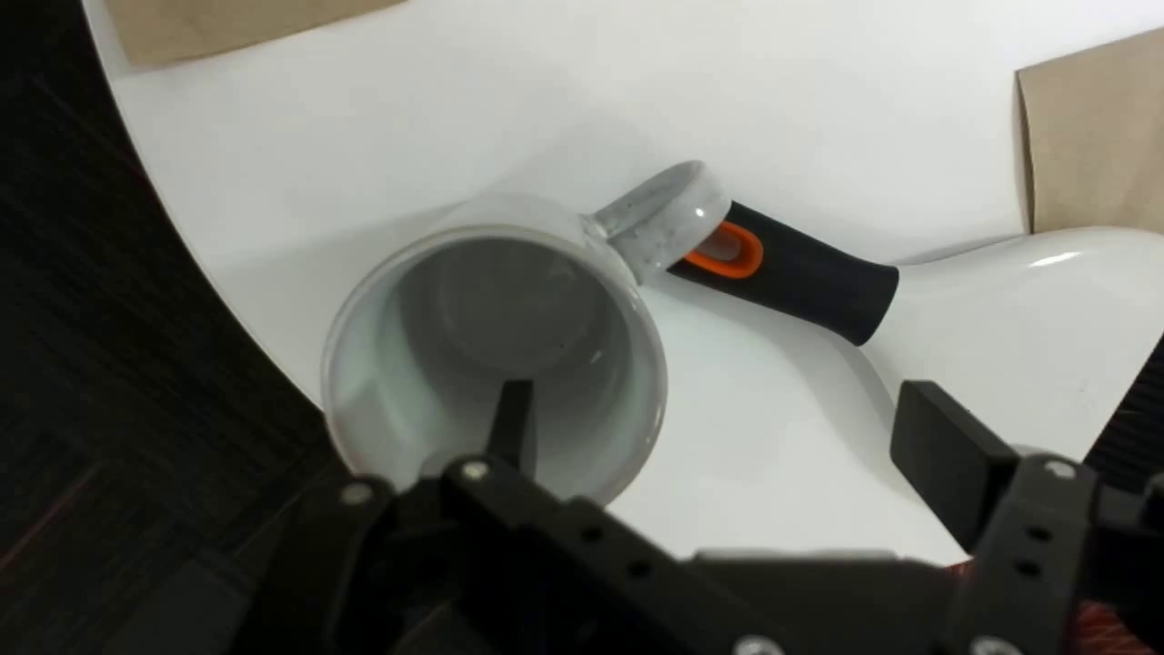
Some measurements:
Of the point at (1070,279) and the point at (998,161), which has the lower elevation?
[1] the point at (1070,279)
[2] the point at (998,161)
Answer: 2
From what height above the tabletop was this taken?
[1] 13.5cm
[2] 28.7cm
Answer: 2
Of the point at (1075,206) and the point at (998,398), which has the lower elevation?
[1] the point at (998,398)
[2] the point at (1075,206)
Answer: 2
